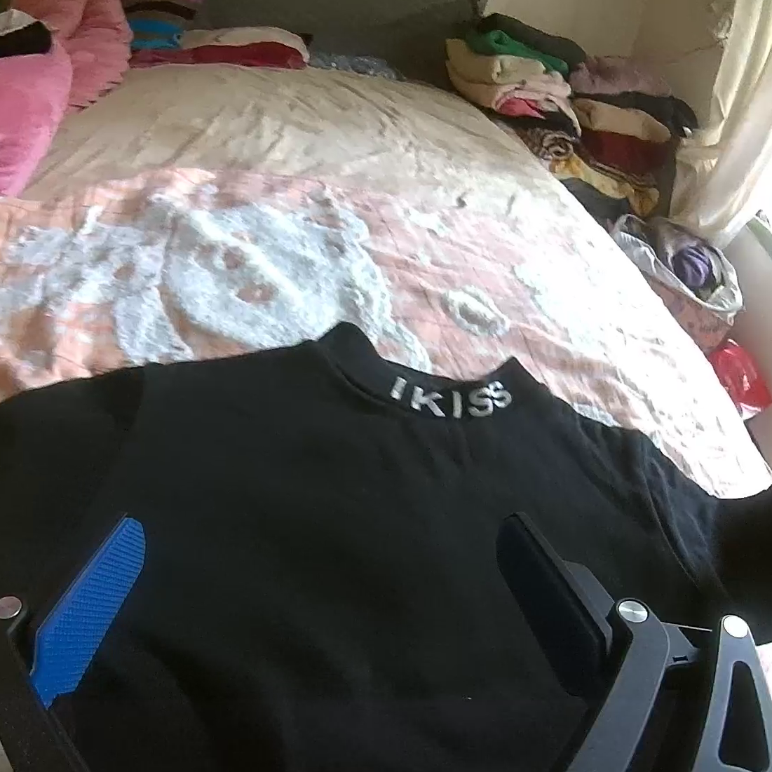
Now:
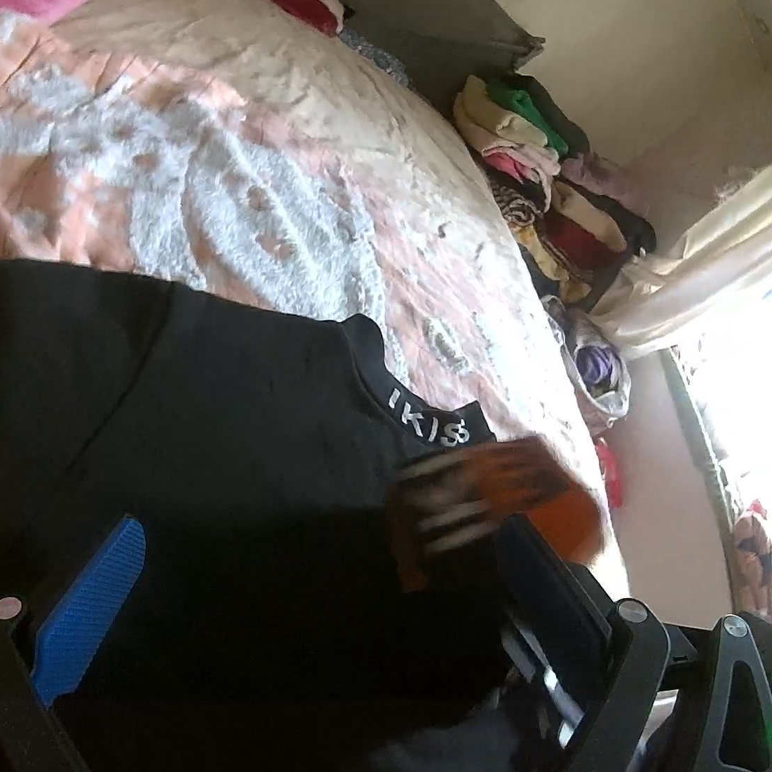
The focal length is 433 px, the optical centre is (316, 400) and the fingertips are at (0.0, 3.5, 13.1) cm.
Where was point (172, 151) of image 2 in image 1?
[146, 252]
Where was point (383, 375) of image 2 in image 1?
[383, 370]
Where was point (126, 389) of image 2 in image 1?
[112, 459]
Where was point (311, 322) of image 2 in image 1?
[285, 349]
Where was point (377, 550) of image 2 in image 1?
[385, 539]
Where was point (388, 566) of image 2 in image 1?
[398, 554]
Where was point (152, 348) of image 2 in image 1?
[133, 421]
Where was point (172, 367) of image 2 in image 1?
[152, 430]
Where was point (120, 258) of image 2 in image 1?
[112, 360]
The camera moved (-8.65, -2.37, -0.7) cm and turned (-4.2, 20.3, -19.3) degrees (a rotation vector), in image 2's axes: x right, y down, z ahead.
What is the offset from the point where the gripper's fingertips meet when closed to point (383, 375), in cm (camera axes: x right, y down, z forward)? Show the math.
Same point in image 1: (383, 370)
Lens distortion: small
Without the rotation = (383, 370) rotated by (4.2, -20.3, 19.3) degrees = (242, 336)
Shift in x = 242 - 383 = -141 px
Pixels from centre = 242 - 316 = -74 px
Depth = (focal length × move right - pixels from centre × move ahead) / shift = (433 × (-8.65) - (-74) × (-0.7)) / (-141) = (-3745.45 - 51.8) / (-141) = -3797.25 / (-141) = 26.9 cm
Right of the camera = (x - centre x) × depth / focal length = (383 - 316) × 26.9 / 433 = 4.2 cm
Down from the camera = (y - centre y) × depth / focal length = (375 - 400) × 26.9 / 433 = -1.6 cm
Offset = (right, down, depth) - fingertips = (4.2, -1.6, 26.9) - (0.0, 3.5, 13.1) = (4.2, -5.1, 13.8) cm
If I closed now, would that point be between the fingertips? no
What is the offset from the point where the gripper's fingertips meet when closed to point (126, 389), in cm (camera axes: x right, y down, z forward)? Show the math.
Same point in image 1: (112, 459)
Lens distortion: noticeable, but triangulation still works here
Without the rotation = (112, 459) rotated by (4.2, -20.3, 19.3) degrees = (-127, 318)
Shift in x = -127 - 126 = -253 px
Pixels from centre = -127 - 316 = -443 px
Depth = (focal length × move right - pixels from centre × move ahead) / shift = (433 × (-8.65) - (-443) × (-0.7)) / (-253) = (-3745.45 - 310.1) / (-253) = -4055.55 / (-253) = 16.0 cm
Right of the camera ≈ -7.5 cm
Down from the camera ≈ -0.4 cm
Offset = (right, down, depth) - fingertips = (-7.5, -0.4, 16.0) - (0.0, 3.5, 13.1) = (-7.5, -3.9, 2.9) cm
If I closed now, would that point be between the fingertips? no
